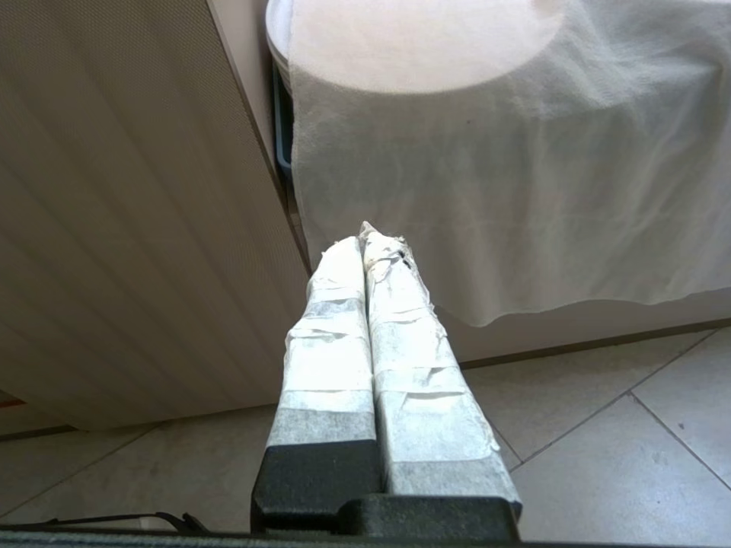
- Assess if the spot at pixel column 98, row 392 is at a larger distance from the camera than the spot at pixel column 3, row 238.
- Yes
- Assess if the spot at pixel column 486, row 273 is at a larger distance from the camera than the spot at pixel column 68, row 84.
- Yes
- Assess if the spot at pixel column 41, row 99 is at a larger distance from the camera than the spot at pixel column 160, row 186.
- No
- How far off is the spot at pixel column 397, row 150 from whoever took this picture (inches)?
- 14.1 inches
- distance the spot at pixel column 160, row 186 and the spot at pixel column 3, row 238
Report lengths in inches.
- 5.4 inches
